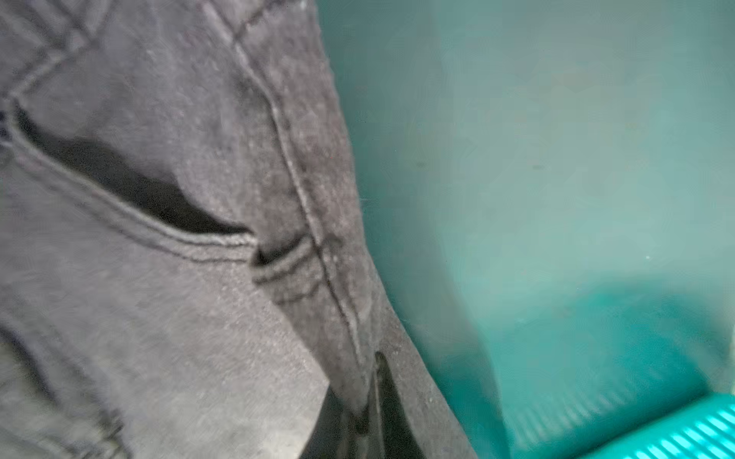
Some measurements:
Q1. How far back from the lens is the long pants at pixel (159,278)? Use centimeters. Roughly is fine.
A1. Its depth is about 10cm.

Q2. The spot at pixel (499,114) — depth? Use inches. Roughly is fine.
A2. It's 4in away.

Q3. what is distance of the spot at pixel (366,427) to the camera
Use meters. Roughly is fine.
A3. Estimated at 0.07m.

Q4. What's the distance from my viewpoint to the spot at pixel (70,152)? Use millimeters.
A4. Its depth is about 84mm.

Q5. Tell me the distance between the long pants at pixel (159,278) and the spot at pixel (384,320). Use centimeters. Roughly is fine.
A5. It's about 10cm.

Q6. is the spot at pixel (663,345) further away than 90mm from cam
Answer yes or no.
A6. yes

